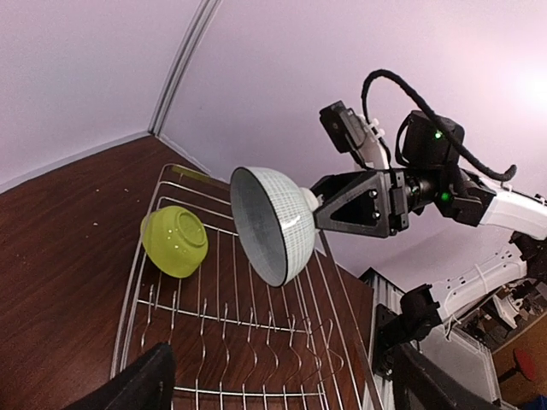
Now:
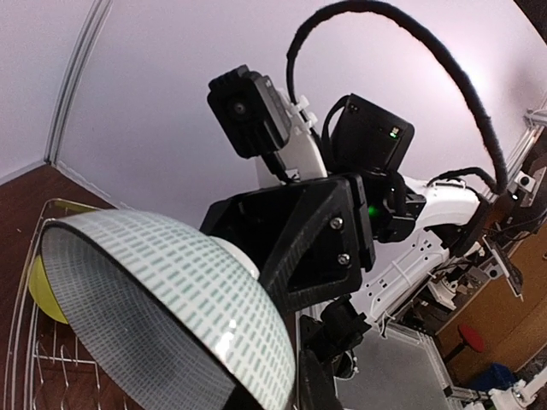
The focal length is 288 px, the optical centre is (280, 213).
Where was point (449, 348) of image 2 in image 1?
[502, 370]
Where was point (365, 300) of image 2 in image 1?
[443, 291]
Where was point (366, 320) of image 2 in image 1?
[438, 310]
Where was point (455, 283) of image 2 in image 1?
[520, 301]
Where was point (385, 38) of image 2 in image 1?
[480, 49]
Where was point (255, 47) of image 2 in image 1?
[362, 47]
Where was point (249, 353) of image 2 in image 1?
moved
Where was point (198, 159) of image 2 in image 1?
[302, 145]
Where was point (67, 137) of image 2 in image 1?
[172, 112]
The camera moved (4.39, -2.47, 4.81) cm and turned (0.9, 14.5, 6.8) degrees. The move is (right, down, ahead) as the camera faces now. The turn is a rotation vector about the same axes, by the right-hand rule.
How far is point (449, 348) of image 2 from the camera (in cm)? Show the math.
Same point in image 1: (502, 370)
Lens distortion: too large to triangulate
Estimated depth ≈ 223.7 cm
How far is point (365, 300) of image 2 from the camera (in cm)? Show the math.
Same point in image 1: (443, 291)
Lens distortion: too large to triangulate
Estimated depth ≈ 47.2 cm
